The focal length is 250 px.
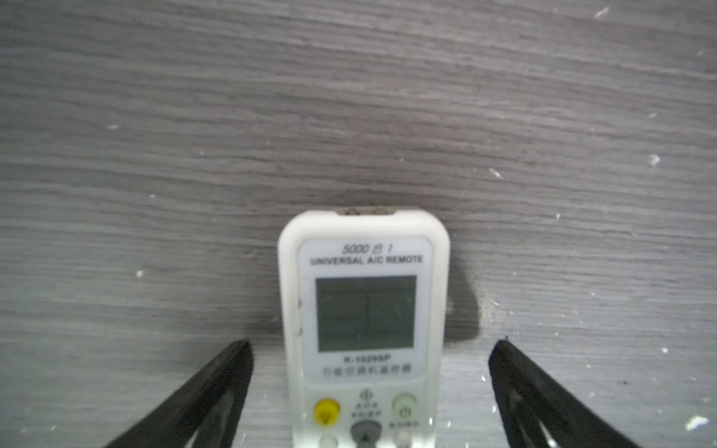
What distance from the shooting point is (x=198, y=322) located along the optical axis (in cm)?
9.4

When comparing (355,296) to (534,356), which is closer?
(355,296)

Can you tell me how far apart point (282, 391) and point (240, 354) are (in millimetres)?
28

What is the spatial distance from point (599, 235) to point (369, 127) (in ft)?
0.317

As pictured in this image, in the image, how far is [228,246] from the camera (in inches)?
3.48

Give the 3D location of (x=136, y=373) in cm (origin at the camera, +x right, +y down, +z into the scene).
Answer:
(-8.9, 5.8, 9.7)

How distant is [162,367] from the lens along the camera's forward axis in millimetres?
97

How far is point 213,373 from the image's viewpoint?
7.9 cm

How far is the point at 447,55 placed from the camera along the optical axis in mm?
80

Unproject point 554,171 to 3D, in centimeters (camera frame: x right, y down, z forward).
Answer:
(6.7, -1.4, 9.0)

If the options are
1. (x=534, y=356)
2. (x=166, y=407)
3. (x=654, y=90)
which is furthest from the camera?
(x=534, y=356)

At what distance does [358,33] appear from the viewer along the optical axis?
7.7 centimetres

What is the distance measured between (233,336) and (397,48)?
0.112 meters

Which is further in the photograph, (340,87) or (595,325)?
(595,325)

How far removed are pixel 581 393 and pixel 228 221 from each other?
0.165 m

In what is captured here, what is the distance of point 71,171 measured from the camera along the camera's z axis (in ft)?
0.261

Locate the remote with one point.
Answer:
(364,322)

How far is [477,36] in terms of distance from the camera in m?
0.079
